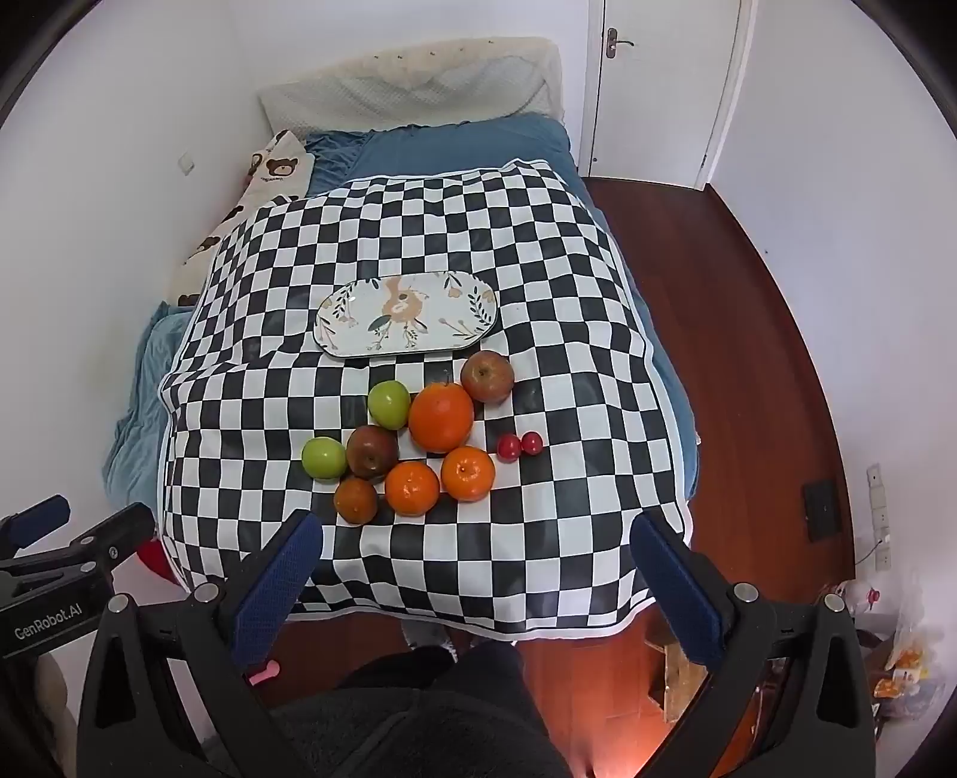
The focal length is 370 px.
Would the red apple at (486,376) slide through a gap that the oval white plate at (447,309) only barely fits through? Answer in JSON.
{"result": "yes"}

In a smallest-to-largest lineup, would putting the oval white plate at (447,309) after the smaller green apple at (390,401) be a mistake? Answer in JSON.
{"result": "no"}

